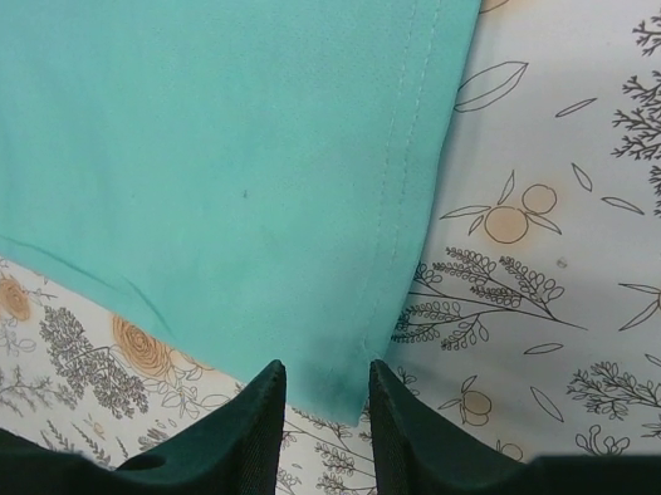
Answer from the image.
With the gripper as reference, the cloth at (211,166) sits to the left.
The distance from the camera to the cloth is 18 centimeters.
